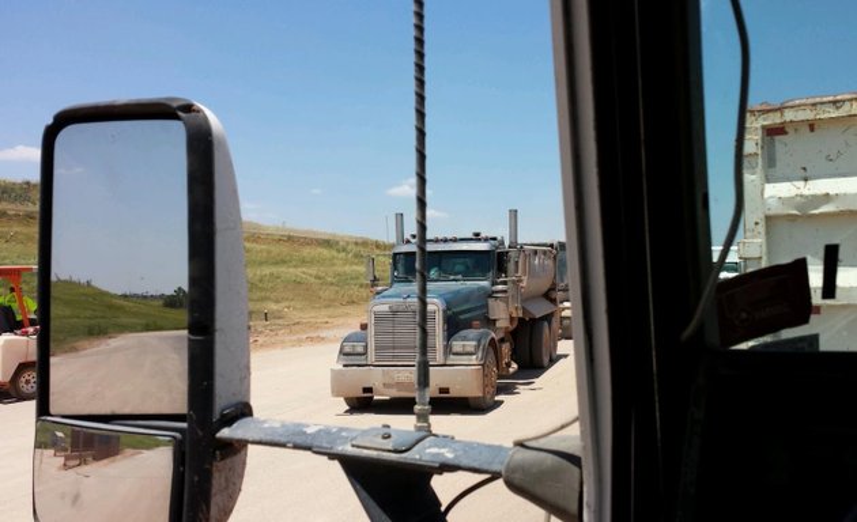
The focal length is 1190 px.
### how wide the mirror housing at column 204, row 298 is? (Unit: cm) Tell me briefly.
Around 27cm, I'd say.

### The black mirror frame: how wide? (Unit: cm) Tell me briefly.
23cm, roughly.

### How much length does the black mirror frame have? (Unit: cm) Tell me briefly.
close to 55cm

